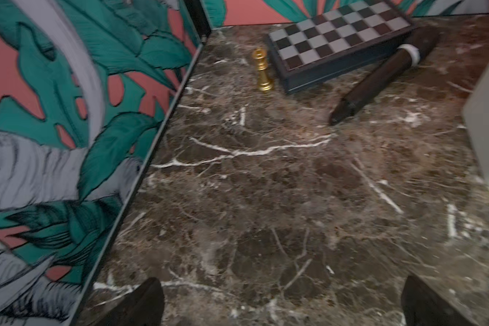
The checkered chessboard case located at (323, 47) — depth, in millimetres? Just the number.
420
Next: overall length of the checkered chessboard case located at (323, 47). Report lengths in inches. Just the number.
10
